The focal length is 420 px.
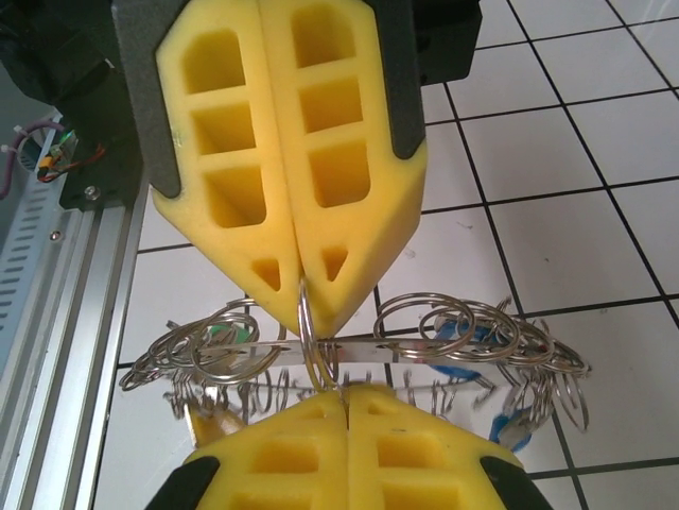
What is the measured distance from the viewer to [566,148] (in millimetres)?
366

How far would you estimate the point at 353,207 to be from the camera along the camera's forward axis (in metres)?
0.07

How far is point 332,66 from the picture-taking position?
0.07m

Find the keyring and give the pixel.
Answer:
[310,341]

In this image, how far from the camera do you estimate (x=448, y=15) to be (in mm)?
110

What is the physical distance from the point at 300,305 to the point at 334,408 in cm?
2.2

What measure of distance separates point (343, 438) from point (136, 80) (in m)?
0.07

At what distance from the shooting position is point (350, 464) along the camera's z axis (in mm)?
62

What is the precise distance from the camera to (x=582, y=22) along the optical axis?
44.6cm

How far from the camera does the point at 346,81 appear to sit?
71 millimetres

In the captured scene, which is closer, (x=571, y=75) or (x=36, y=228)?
(x=36, y=228)

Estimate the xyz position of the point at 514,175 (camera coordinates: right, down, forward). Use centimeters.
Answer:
(15.0, -7.1, 35.7)

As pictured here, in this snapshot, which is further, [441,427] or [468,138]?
[468,138]

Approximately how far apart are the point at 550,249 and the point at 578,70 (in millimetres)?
215

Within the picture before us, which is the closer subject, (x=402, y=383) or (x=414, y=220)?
(x=414, y=220)

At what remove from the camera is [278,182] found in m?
0.07

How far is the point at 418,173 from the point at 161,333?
0.979ft

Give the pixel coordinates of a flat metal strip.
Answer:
[371,352]

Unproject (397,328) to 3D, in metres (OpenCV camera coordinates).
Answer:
(0.042, 0.050, 0.301)
